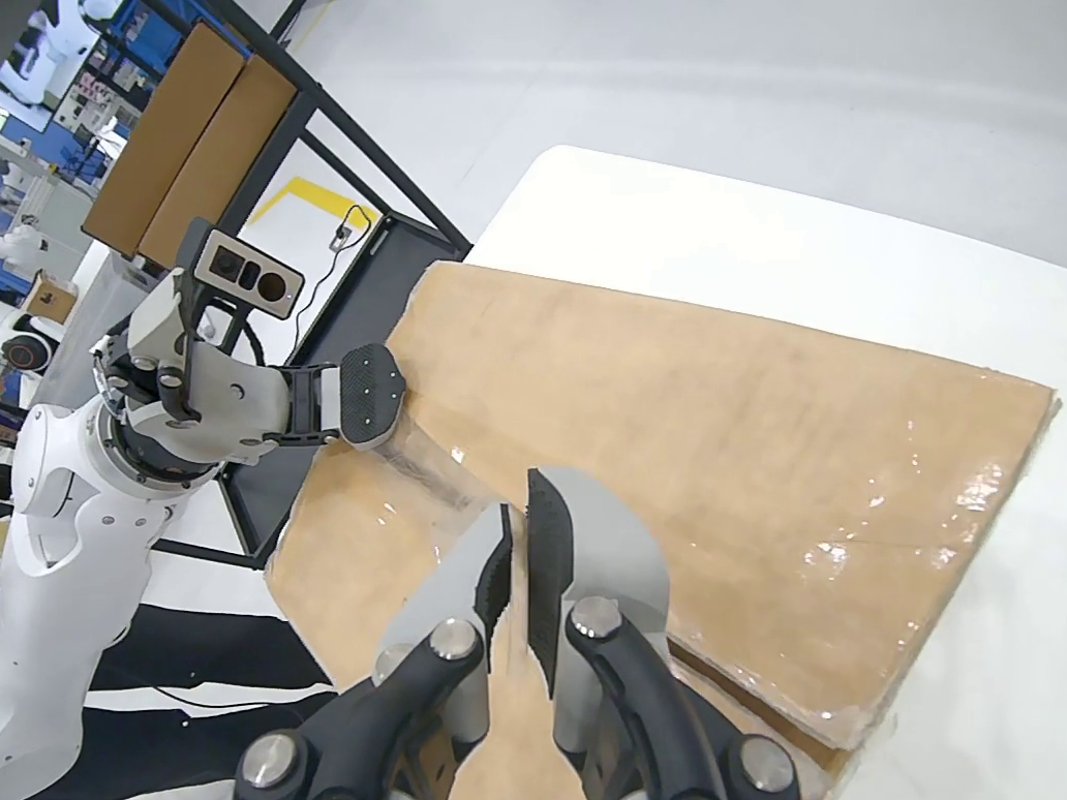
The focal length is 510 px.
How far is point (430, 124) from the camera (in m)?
1.92
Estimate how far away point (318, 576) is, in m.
0.30
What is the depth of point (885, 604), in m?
0.14
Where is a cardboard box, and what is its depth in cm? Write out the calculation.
Pixel: (205, 67)
Endpoints: (138, 125), (190, 155)
Size in the image = √((190 − 138)² + (155 − 125)²) = 60 px
Physical size ≈ 6.9 cm
Depth = focal length × physical size / size in the image = 510 × 6.9 / 60 = 58.6 cm
